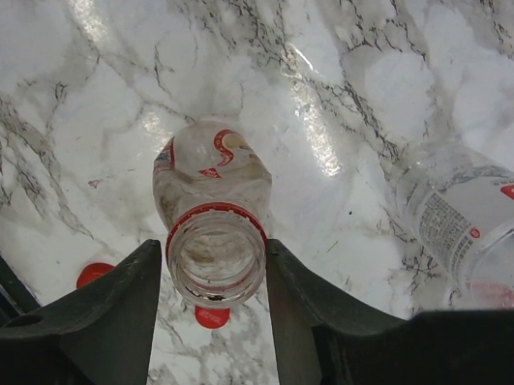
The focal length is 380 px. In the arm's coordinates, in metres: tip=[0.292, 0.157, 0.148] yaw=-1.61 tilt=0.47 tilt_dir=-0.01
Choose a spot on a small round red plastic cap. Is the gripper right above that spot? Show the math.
Small round red plastic cap: at (211, 318)
Spot straight below the gripper: (212, 247)
Error right in the image ≈ -0.010 m
Error up in the image ≈ -0.145 m
Image right, in the arm's axes = (cos(yaw), sin(yaw)) = (cos(-1.61), sin(-1.61)) = (-0.039, -0.999)
Image up, in the arm's axes = (-sin(yaw), cos(yaw)) = (0.999, -0.039)
Move = error right × image right + error up × image up = -0.010 × (-0.039, -0.999) + (-0.145) × (0.999, -0.039) = (-0.144, 0.016) m
New position = tip + move = (0.292, 0.157) + (-0.144, 0.016) = (0.148, 0.173) m
Length of the move = √((-0.144)² + 0.016²) = 0.145 m
Lined up (within 0.02 m)? 0.145 ≥ 0.02, so no
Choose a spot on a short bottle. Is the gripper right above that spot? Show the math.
Short bottle: at (230, 267)
Spot straight below the gripper: (212, 247)
Error right in the image ≈ 0.007 m
Error up in the image ≈ -0.007 m
Image right, in the arm's axes = (cos(yaw), sin(yaw)) = (cos(-1.61), sin(-1.61)) = (-0.039, -0.999)
Image up, in the arm's axes = (-sin(yaw), cos(yaw)) = (0.999, -0.039)
Move = error right × image right + error up × image up = 0.007 × (-0.039, -0.999) + (-0.007) × (0.999, -0.039) = (-0.007, -0.007) m
New position = tip + move = (0.292, 0.157) + (-0.007, -0.007) = (0.285, 0.150) m
Length of the move = √((-0.007)² + (-0.007)²) = 0.010 m
Lined up (within 0.02 m)? 0.010 < 0.02, so yes
